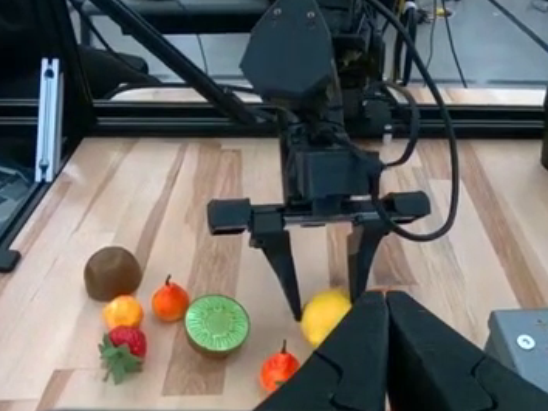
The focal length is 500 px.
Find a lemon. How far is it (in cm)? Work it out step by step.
Position in the image: (328, 306)
Opposite edges: (304, 335), (341, 291)
Apparent size = √((341 − 304)² + (335 − 291)²) = 57 px
Real size ≈ 4.7 cm
Depth = focal length × real size / apparent size = 500 × 4.7 / 57 = 41.2 cm
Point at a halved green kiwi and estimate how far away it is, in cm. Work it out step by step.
Position in the image: (219, 324)
Opposite edges: (193, 347), (238, 302)
Apparent size = √((238 − 193)² + (347 − 302)²) = 64 px
Real size ≈ 4.9 cm
Depth = focal length × real size / apparent size = 500 × 4.9 / 64 = 38.3 cm
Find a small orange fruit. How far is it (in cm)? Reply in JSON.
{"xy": [123, 310], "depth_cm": 40.8}
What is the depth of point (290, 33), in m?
0.372
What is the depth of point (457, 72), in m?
3.313
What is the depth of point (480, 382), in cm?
6.5
